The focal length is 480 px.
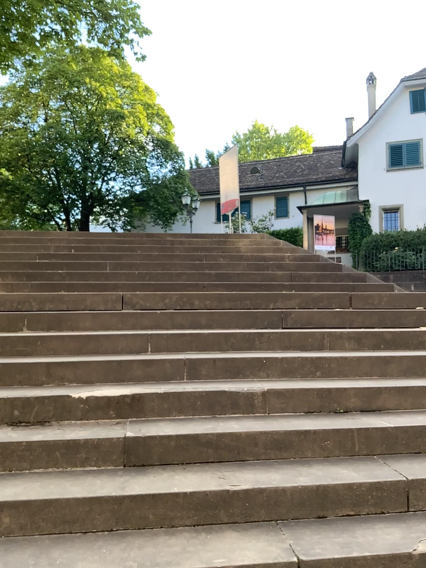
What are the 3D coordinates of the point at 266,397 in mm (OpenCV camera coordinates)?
(317, 698, 2783)

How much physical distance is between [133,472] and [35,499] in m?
0.42

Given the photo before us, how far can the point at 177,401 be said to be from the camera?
2.74 metres

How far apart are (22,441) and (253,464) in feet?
3.68

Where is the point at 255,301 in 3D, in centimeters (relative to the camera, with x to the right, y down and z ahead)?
(36, 20, 393)

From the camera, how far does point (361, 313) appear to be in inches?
150

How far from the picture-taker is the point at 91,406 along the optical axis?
104 inches

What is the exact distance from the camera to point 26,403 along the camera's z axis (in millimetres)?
2621

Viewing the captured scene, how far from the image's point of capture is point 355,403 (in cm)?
271

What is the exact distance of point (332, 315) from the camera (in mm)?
3750

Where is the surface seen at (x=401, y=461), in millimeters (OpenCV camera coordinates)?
(907, 879, 2279)

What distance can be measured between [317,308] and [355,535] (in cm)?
213

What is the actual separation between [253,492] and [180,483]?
310mm

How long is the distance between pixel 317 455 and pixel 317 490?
1.06 feet

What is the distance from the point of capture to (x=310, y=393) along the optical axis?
2.83 meters

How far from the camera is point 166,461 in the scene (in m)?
2.26

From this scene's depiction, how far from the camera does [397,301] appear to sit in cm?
402
